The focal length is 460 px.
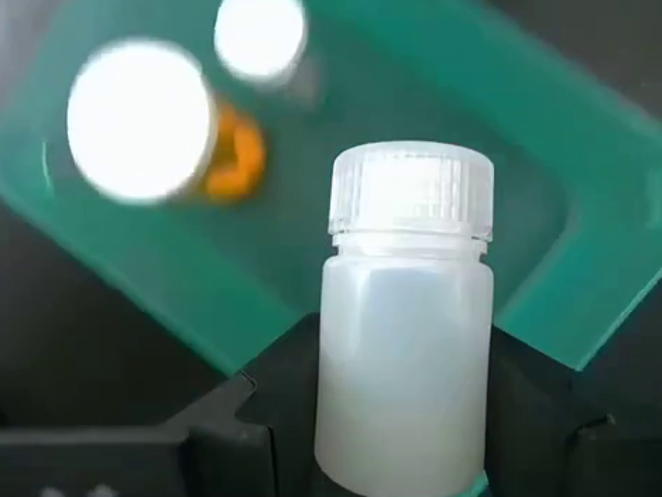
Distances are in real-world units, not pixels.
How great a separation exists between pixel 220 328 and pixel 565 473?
0.540 feet

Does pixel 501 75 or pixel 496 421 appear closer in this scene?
pixel 496 421

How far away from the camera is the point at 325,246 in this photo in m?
0.193

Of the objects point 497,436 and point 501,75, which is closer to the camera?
point 497,436

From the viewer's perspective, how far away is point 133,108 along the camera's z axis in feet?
0.424

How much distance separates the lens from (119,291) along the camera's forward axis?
21.1cm

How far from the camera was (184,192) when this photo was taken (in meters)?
0.131

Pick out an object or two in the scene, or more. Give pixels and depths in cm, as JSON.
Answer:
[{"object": "white translucent medicine bottle", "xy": [407, 321], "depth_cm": 7.6}]

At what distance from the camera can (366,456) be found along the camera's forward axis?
0.247 feet

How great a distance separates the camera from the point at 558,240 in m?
0.176

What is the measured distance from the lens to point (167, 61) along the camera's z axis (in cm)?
13.0

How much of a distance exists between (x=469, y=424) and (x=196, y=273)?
0.151 meters

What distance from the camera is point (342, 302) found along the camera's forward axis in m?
0.080

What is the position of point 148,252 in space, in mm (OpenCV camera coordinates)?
(-81, 2, 206)

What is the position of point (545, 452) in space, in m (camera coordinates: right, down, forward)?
(0.031, 0.030, 0.064)

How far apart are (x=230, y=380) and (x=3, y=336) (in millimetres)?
207
